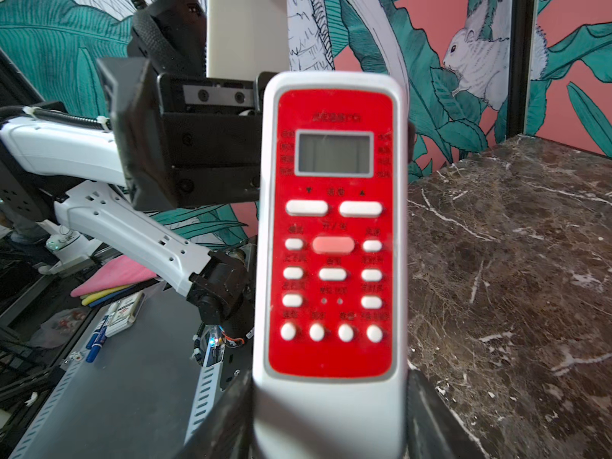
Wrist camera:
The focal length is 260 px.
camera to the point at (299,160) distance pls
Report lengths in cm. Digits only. 8.7
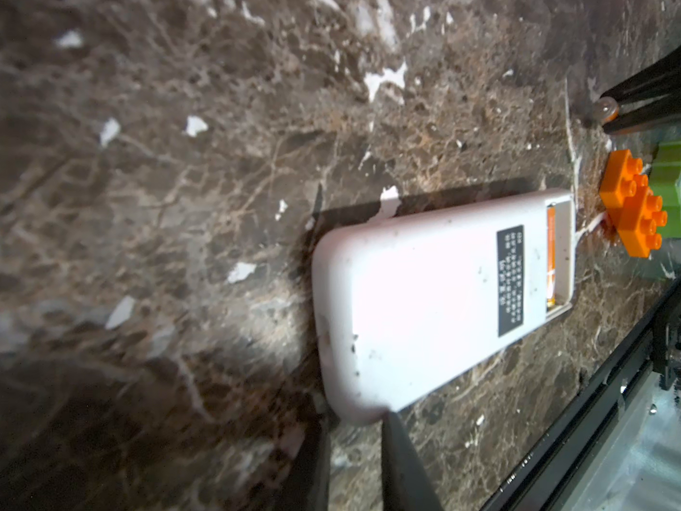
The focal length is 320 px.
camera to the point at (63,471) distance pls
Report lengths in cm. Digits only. 6.8
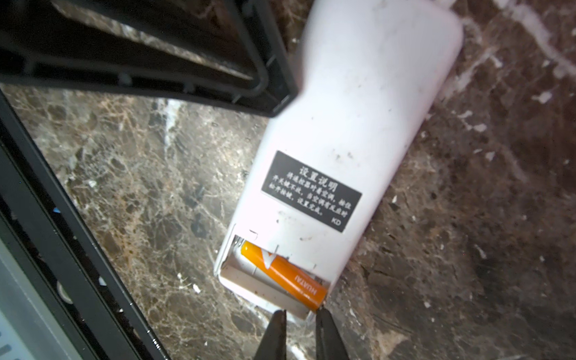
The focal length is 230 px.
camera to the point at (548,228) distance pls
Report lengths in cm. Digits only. 9.3
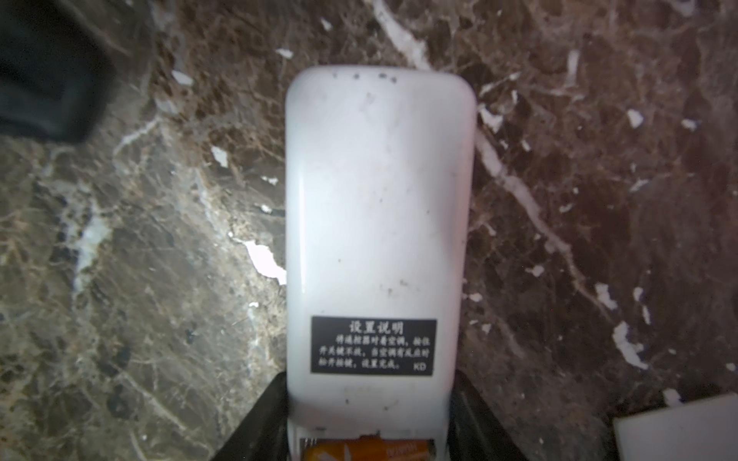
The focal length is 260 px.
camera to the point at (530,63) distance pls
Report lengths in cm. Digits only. 8.8
